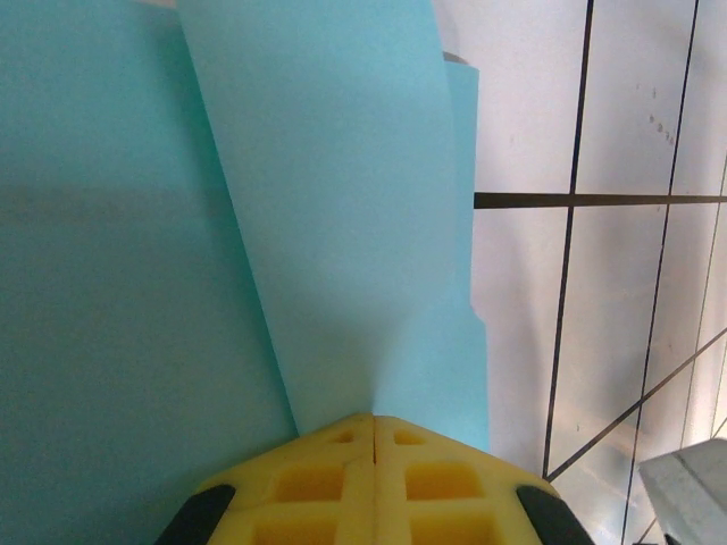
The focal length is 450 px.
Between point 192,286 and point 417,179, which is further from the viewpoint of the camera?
point 417,179

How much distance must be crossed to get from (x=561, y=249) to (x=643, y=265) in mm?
81

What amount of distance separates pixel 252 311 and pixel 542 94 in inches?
3.88

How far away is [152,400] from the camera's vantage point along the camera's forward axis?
6.5 cm

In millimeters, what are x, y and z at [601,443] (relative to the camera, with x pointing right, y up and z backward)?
(105, -73, -194)

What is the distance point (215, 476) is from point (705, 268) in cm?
31.1

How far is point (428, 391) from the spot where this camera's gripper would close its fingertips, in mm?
19

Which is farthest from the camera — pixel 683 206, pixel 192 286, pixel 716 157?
pixel 716 157

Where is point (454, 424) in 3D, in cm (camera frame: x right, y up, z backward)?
(2.4, -3.8, -11.4)

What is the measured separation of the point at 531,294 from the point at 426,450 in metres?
0.074

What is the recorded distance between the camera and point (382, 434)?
0.263 feet

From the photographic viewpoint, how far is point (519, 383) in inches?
5.38

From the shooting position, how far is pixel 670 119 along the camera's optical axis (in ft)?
0.626

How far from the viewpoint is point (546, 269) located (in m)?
0.137

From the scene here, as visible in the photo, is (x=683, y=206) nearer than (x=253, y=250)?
No

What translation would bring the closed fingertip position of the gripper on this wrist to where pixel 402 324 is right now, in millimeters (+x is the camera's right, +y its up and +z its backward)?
(7, 24, -1)

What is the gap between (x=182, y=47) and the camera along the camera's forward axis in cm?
6.0

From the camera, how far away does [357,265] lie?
8.4 cm

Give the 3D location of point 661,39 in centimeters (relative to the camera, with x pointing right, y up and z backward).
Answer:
(11.5, 9.1, -17.1)

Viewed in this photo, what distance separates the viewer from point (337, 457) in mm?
73

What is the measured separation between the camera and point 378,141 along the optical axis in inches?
3.30

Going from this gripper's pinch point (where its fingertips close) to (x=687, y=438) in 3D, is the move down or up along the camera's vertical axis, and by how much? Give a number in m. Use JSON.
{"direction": "down", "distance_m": 0.081}

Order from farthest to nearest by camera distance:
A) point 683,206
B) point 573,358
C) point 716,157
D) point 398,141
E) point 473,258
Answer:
1. point 716,157
2. point 683,206
3. point 573,358
4. point 473,258
5. point 398,141

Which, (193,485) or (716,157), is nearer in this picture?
(193,485)

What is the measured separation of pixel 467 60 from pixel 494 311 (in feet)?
0.206

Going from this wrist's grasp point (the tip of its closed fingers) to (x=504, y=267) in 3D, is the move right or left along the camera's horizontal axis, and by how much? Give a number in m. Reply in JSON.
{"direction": "right", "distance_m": 0.037}

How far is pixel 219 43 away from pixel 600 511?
243mm
